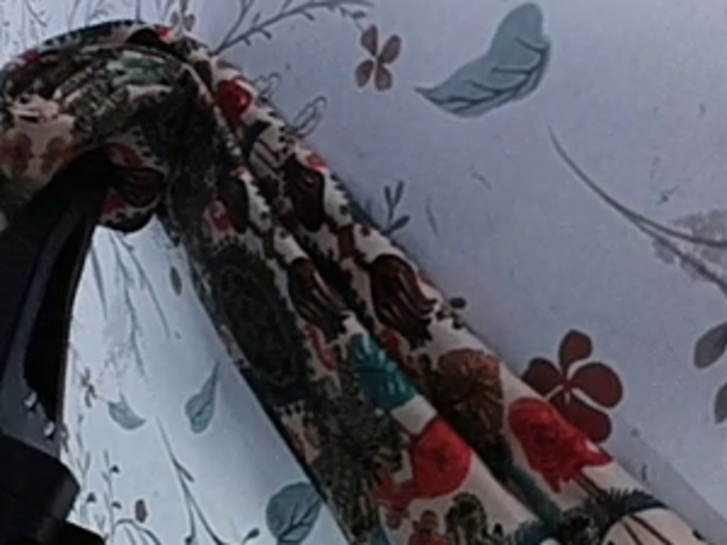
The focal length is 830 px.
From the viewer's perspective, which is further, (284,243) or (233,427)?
(233,427)

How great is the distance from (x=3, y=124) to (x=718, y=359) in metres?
0.139

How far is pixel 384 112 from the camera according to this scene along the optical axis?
14.4 cm

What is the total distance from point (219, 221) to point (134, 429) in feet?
0.331

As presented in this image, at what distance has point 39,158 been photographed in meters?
0.163

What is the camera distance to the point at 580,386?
0.371 ft

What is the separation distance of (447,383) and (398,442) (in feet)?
0.044

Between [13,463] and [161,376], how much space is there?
0.337 feet

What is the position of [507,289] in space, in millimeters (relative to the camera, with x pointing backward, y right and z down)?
(-124, 22, 2)

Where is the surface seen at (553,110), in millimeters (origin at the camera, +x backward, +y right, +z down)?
(-114, 27, -23)

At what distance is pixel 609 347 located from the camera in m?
0.109

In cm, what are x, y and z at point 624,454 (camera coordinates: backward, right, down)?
(-10.7, 3.6, 2.4)

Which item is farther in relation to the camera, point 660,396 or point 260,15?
point 260,15

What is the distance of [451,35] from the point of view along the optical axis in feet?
0.427

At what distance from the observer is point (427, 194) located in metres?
0.136

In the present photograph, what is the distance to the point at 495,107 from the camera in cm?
12.3

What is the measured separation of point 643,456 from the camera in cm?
10.5

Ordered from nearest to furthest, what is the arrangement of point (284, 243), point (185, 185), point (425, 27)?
1. point (425, 27)
2. point (284, 243)
3. point (185, 185)

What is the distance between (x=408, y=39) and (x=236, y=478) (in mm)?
114

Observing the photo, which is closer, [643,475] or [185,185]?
[643,475]

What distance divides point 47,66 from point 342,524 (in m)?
0.117

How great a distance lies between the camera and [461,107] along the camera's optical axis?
0.129 meters

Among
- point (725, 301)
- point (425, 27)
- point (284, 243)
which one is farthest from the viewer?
point (284, 243)
